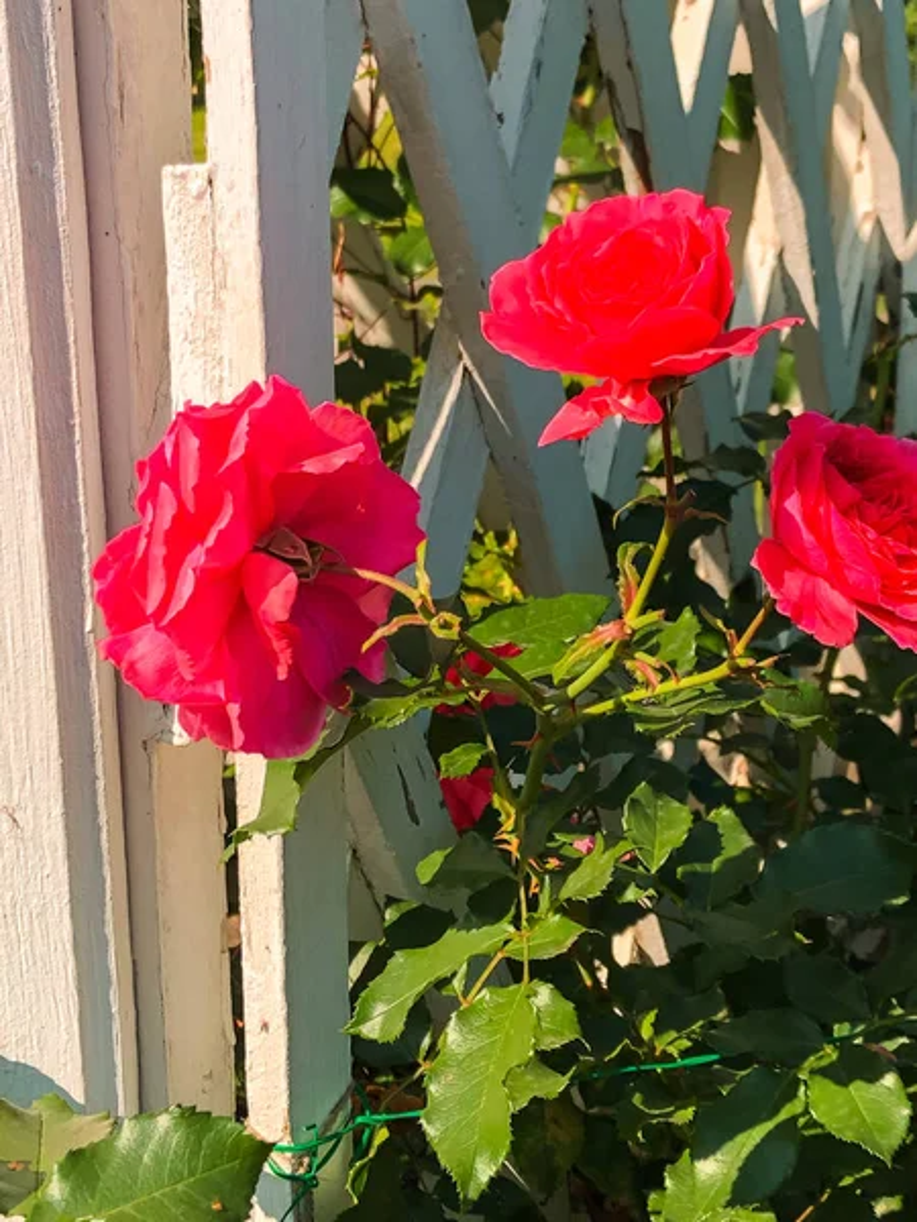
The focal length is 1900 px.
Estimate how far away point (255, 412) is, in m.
0.441
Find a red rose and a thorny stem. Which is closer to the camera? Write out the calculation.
Red rose: at (257, 569), depth ≈ 44.5 cm
Thorny stem: at (655, 559), depth ≈ 49.8 cm
Compare the depths: 44.5 < 49.8
Closer to the camera: red rose
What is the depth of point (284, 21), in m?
0.502
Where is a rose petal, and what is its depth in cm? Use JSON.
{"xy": [720, 349], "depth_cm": 47.4}
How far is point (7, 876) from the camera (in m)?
0.525
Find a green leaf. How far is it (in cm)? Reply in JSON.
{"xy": [477, 1086], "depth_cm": 50.5}
